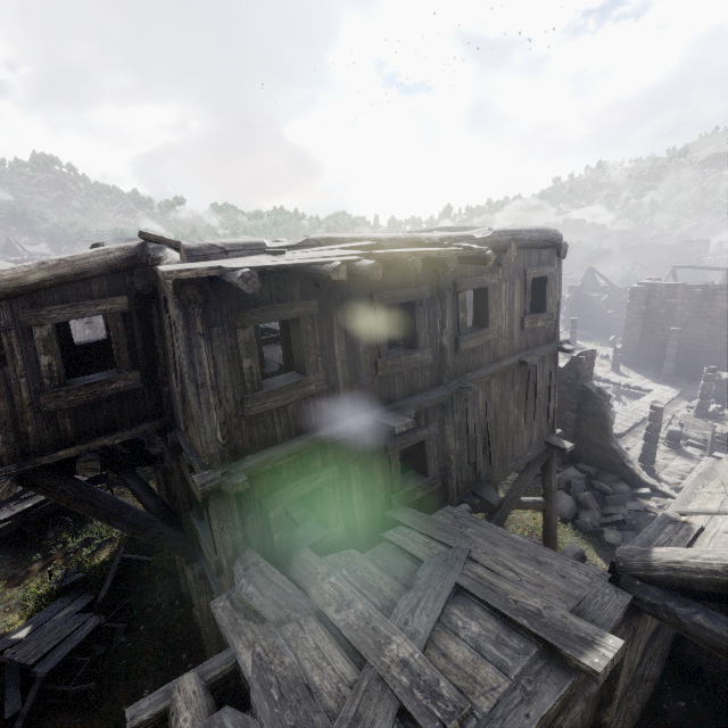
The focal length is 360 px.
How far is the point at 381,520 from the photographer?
22.9ft

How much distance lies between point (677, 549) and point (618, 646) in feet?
5.05

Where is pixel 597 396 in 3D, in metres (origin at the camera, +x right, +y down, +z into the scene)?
(9.56, 1.33, 14.88)

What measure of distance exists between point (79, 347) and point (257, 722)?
30.4ft

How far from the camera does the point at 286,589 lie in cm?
476

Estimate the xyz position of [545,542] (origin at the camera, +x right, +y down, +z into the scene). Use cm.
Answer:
(587, 576, 1178)

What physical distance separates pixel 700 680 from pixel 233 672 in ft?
35.6

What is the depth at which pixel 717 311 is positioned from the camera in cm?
2591

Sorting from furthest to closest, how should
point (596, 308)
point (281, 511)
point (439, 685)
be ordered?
point (596, 308) → point (281, 511) → point (439, 685)

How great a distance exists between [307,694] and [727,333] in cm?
3476

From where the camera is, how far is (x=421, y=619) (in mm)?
4117

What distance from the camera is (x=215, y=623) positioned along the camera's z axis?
752 centimetres

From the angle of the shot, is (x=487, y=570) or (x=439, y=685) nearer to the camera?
(x=439, y=685)

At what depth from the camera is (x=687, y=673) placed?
845 centimetres

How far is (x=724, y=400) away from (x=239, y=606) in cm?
2897

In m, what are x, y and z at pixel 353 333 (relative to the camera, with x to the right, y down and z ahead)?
(-0.18, -0.50, 6.00)

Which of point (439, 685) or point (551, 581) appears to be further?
point (551, 581)

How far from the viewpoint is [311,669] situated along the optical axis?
3.79m

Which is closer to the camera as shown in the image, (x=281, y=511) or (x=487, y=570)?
(x=487, y=570)

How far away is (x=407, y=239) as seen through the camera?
639 centimetres

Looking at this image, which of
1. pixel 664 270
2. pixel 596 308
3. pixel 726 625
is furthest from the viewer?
pixel 664 270

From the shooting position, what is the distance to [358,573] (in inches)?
199

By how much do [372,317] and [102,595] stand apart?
33.3ft
